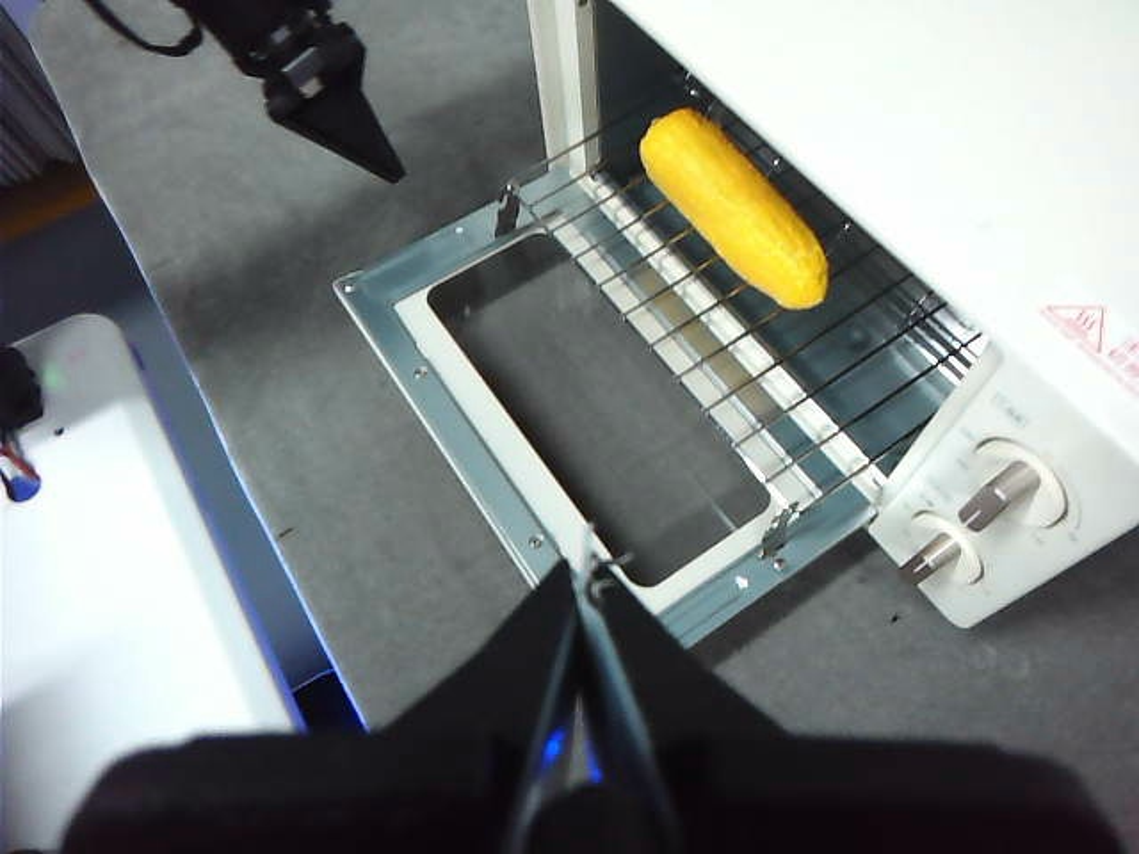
Operator: How much length does the corn have?
(A) 7.9 cm
(B) 13.2 cm
(C) 4.7 cm
(D) 2.8 cm
Robot: (B) 13.2 cm
Operator: Estimate how far from the lens the corn is.
(A) 41.2 cm
(B) 72.5 cm
Robot: (A) 41.2 cm
Operator: Does the corn surpass 8.1 cm in width?
(A) Yes
(B) No
Robot: (B) No
Operator: What's the spatial distance between the oven at pixel column 682, row 431 and the corn at pixel column 694, row 164?
(A) 3.8 cm
(B) 15.0 cm
(C) 9.4 cm
(D) 6.0 cm
Robot: (B) 15.0 cm
